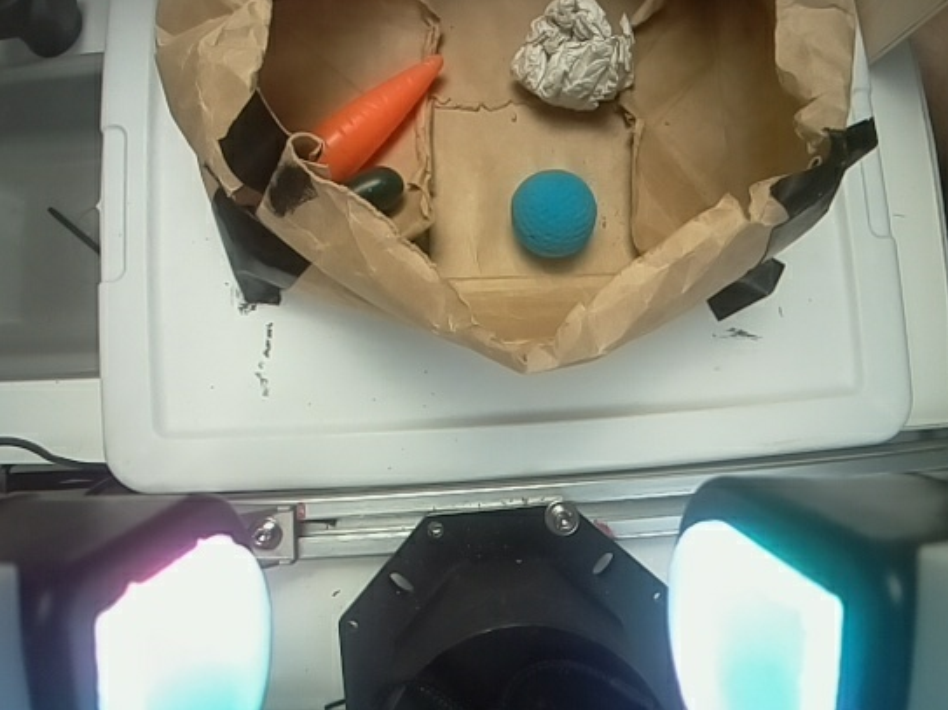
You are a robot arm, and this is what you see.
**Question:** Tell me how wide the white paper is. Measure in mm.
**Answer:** 55

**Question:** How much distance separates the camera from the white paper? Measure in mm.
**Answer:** 260

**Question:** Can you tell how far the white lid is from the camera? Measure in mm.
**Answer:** 282

